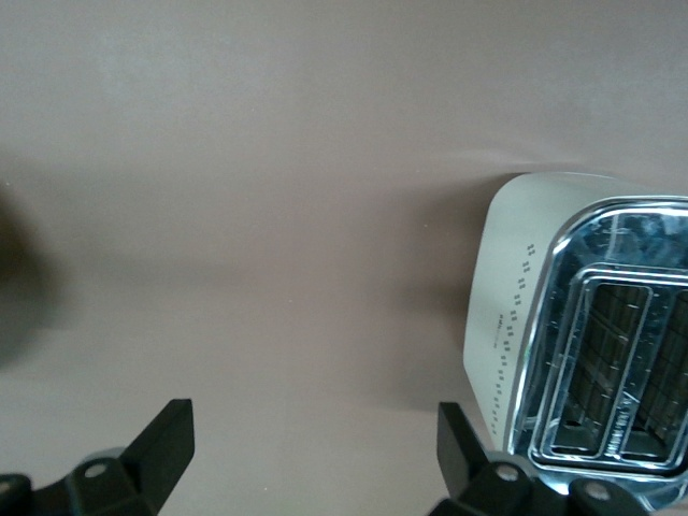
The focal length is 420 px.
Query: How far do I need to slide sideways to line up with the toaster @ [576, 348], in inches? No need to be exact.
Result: right by 7 inches
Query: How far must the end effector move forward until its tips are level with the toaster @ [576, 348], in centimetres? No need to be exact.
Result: 12 centimetres
